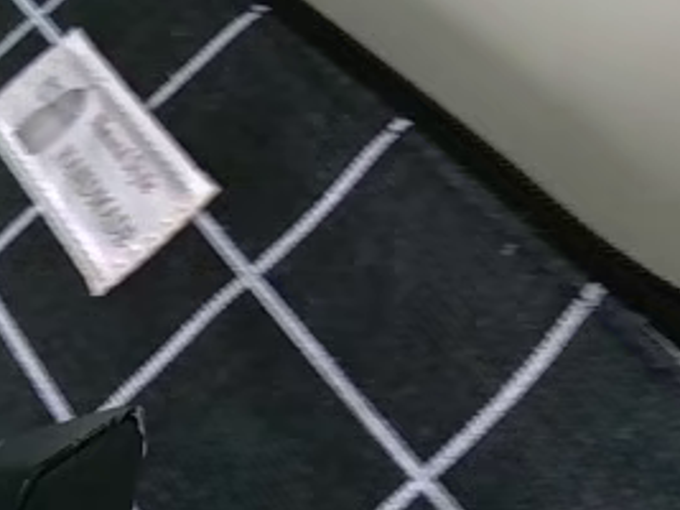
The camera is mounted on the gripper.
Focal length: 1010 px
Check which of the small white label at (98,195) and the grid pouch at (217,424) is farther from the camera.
The small white label is deeper.
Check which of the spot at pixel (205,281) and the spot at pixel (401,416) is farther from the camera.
The spot at pixel (205,281) is deeper.
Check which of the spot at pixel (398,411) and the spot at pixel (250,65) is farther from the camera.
The spot at pixel (250,65) is deeper.
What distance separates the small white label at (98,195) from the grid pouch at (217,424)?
About 0.051 metres apart.
